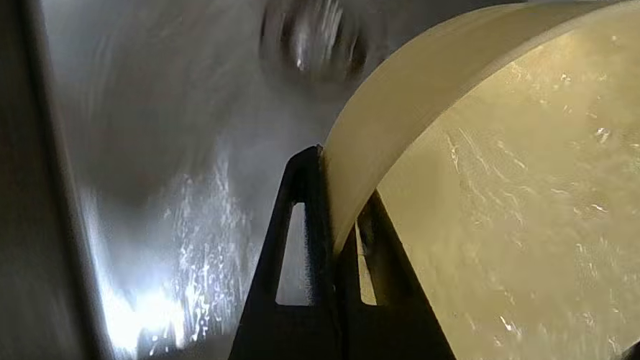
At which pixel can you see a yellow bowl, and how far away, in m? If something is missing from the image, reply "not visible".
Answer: <533, 208>, 0.173 metres
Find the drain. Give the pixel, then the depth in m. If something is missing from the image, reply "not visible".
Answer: <313, 35>, 0.418 metres
